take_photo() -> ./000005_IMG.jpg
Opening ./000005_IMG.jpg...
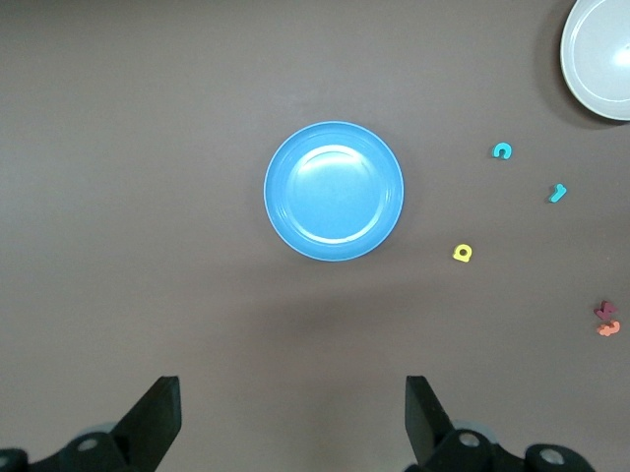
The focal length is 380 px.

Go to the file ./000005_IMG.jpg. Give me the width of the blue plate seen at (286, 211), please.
19.9 cm
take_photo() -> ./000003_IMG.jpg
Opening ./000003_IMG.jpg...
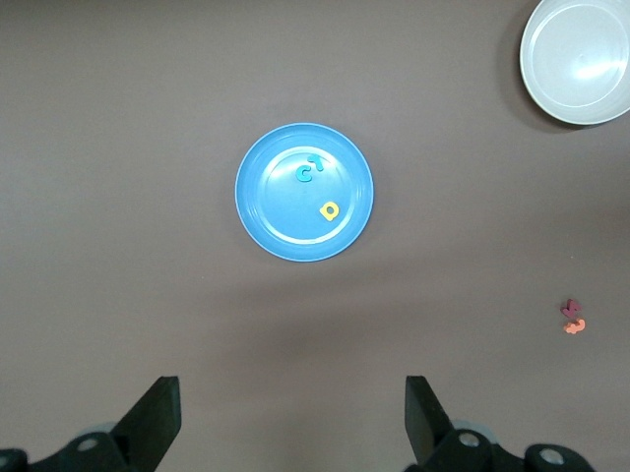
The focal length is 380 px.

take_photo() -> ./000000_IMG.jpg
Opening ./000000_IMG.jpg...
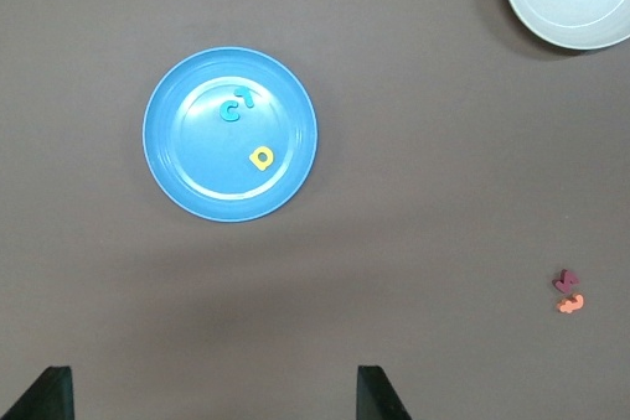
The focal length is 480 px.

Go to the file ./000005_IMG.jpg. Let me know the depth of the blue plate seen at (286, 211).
56.0 cm
